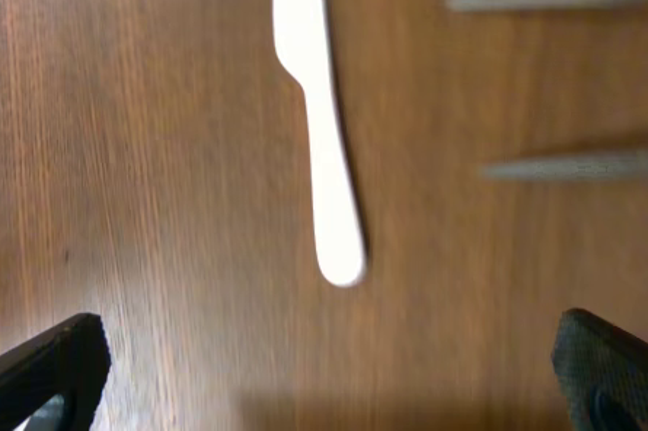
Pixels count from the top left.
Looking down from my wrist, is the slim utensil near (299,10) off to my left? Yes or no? Yes.
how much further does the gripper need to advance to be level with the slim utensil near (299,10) 14.9 centimeters.
